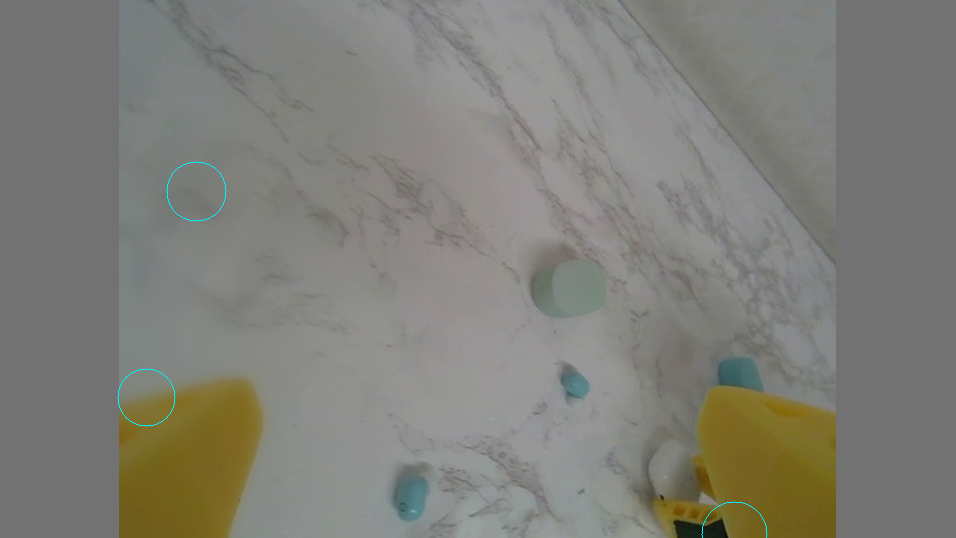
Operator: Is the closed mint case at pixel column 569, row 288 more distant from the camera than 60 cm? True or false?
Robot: False
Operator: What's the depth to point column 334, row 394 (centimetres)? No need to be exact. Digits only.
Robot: 24
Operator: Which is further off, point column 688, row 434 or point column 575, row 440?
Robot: point column 688, row 434
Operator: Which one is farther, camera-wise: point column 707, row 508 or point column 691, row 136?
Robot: point column 691, row 136
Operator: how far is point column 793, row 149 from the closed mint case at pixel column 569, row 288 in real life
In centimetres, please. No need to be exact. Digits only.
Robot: 52
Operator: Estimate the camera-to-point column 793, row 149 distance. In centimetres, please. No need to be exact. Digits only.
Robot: 63
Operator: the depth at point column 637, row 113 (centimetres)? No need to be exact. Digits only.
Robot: 46
